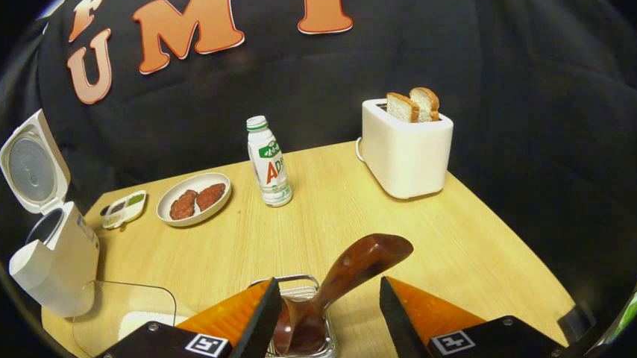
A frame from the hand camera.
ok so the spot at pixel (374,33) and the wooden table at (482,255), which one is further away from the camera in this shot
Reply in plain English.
Of the spot at pixel (374,33) and the wooden table at (482,255), the one farther from the camera is the spot at pixel (374,33).

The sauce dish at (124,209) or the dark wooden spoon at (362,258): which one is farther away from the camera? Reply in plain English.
Comparing the sauce dish at (124,209) with the dark wooden spoon at (362,258), the object at greater depth is the sauce dish.

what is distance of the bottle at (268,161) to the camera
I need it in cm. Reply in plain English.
As far as I can tell, the bottle at (268,161) is 41 cm from the camera.

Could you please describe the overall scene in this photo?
A light wooden table in front of a dark cloth backdrop holds a white toaster with bread in it, a white bottle, a plate of reddish-brown patties, a small divided dish and a white appliance with its lid open. A dark brown wooden utensil is near the orange and black gripper fingers at the bottom. Large orange letters hang on the backdrop.

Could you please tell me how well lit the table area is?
Brightly and fairly evenly lit

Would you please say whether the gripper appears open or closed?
Open

